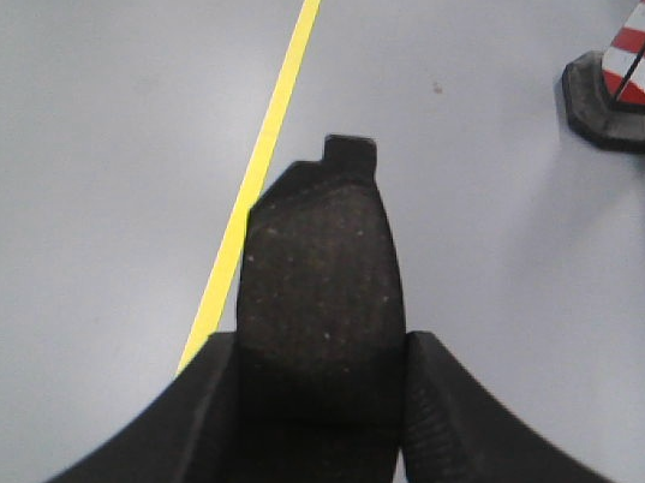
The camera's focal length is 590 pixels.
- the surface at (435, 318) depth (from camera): 4.3 feet
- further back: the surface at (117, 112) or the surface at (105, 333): The surface at (117, 112)
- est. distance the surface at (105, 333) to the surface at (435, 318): 2.3 feet
